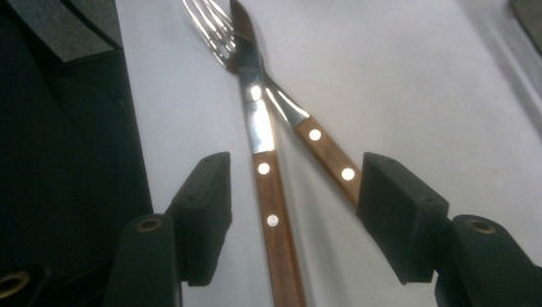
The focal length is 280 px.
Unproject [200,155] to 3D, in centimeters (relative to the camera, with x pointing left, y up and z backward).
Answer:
(4.1, -0.1, -16.5)

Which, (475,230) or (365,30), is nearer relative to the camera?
(475,230)

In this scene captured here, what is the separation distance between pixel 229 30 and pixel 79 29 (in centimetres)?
111.4

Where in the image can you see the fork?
(209,26)

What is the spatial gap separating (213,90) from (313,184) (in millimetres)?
83

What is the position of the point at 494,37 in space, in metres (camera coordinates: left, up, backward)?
(-0.136, 0.071, -0.171)

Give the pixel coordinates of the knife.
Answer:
(255, 107)

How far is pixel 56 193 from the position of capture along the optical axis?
0.552 ft

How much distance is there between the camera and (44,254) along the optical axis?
158 mm

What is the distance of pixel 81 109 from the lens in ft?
0.708

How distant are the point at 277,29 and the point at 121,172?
13.7 cm

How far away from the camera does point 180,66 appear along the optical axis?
0.180 m

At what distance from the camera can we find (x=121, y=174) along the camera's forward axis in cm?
18.2

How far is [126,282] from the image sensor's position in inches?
2.00

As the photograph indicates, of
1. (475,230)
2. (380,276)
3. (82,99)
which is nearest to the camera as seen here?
(475,230)

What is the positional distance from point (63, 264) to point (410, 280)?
0.584 ft

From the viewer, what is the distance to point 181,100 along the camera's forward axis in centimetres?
17.4

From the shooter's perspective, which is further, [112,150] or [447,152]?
[112,150]

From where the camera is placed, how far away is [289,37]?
18.0cm
